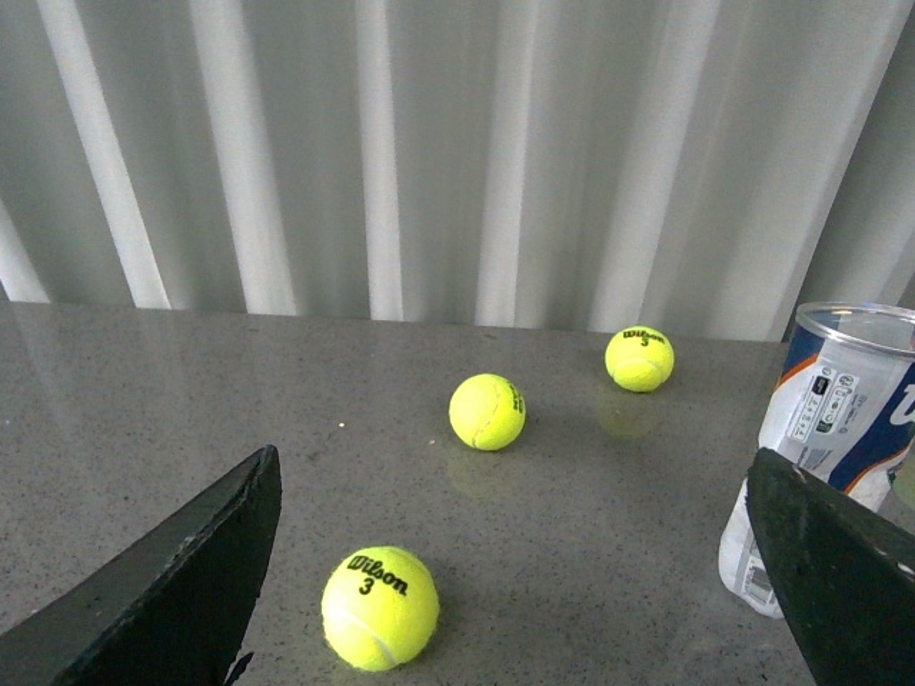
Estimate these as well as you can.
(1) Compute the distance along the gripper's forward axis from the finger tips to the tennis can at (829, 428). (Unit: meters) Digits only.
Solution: 0.167
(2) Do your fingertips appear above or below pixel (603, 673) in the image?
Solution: above
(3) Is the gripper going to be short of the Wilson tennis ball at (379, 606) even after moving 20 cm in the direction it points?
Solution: no
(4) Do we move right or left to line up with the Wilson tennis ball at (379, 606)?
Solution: left
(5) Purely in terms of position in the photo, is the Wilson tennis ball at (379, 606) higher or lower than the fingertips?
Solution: lower
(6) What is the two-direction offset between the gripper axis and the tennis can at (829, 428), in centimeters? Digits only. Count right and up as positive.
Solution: 19.4, -12.0
